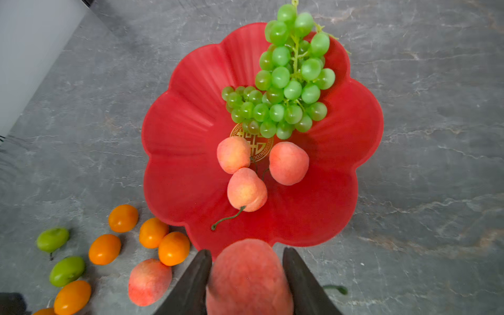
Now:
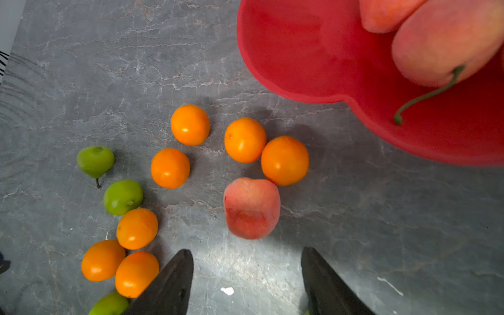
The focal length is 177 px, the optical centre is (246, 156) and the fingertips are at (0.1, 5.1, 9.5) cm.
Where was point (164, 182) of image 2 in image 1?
[97, 261]
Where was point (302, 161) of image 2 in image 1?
[182, 250]
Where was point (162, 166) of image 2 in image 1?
[97, 249]
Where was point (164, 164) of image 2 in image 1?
[99, 248]
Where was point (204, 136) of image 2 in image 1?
[132, 225]
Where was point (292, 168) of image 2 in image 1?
[175, 255]
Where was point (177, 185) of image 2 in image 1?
[107, 263]
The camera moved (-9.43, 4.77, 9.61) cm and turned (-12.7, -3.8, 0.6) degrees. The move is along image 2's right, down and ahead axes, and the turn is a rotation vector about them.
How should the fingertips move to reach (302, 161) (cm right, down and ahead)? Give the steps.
Same point in image 1: (182, 250)
Lens distortion: small
Corrected for the turn = (182, 250) rotated by (12.7, 3.8, -0.6) degrees = (200, 204)
Disparity in x = 200 - 302 = -102 px
Pixels from centre = 200 - 246 = -46 px
Depth = (focal length · move right - pixels from centre · move ahead) / disparity = (177 · (-9.43) - (-46) · 9.61) / (-102) = (-1669.11 - (-442.06)) / (-102) = -1227.05 / (-102) = 12.0 cm
Right of the camera = (x - centre x) · depth / focal length = (302 - 246) · 12.0 / 177 = 3.8 cm
Down from the camera = (y - centre y) · depth / focal length = (161 - 156) · 12.0 / 177 = 0.3 cm
From the fingertips = (right, down, depth) - fingertips = (3.8, 0.3, 12.0) - (0.1, 5.1, 9.5) = (3.7, -4.8, 2.5) cm
Would closing now pinch that exact spot? no
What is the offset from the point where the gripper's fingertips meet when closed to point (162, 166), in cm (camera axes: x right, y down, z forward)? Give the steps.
Same point in image 1: (97, 249)
Lens distortion: small, but non-square pixels can throw off triangulation
Depth ≈ 14.3 cm
Right of the camera = (x - centre x) · depth / focal length = (162 - 246) · 14.3 / 177 = -6.8 cm
Down from the camera = (y - centre y) · depth / focal length = (166 - 156) · 14.3 / 177 = 0.8 cm
From the fingertips = (right, down, depth) - fingertips = (-6.8, 0.8, 14.3) - (0.1, 5.1, 9.5) = (-6.9, -4.3, 4.8) cm
Would closing now pinch that exact spot? no
